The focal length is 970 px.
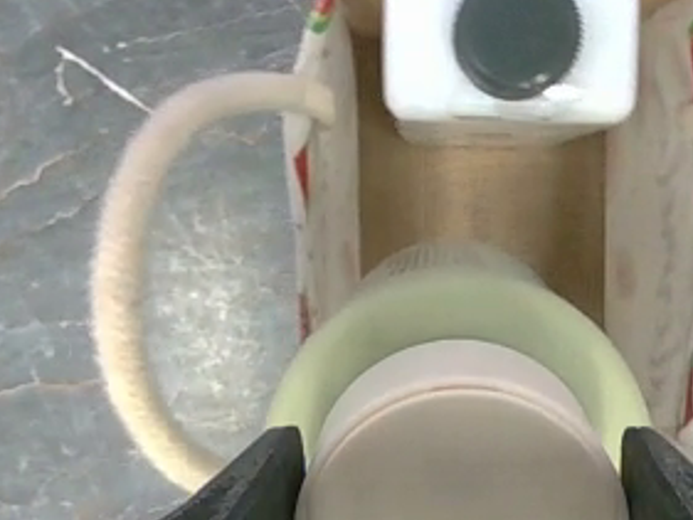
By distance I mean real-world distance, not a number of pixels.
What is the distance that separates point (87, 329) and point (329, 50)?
213 millimetres

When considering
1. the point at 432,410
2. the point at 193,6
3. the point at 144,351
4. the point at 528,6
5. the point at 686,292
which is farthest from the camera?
the point at 193,6

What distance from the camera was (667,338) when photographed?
35.0 cm

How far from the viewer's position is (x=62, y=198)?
1.505ft

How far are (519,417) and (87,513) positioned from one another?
0.387m

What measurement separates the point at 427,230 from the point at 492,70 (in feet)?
0.602

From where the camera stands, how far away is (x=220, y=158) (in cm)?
45.2

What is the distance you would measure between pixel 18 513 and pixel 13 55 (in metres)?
0.211

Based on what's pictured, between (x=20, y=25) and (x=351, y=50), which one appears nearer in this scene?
(x=351, y=50)

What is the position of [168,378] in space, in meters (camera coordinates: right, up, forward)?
(-0.081, -0.056, 0.461)

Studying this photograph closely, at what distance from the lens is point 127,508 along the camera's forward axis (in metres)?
0.467

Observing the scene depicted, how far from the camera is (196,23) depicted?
449 millimetres

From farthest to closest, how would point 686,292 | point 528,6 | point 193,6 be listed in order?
point 193,6
point 686,292
point 528,6

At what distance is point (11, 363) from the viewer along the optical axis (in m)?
0.466

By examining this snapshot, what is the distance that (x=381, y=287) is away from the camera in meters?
0.154

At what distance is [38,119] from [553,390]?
0.375 m

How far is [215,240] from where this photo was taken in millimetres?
455

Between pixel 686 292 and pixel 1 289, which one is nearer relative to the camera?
pixel 686 292

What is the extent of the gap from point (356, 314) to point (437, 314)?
0.013 metres

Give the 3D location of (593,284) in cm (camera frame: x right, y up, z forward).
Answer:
(11.5, -1.1, 44.0)

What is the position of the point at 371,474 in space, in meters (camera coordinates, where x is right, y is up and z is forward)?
(0.003, -0.028, 0.124)

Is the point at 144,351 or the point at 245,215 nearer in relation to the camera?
the point at 144,351

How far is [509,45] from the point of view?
26.3cm
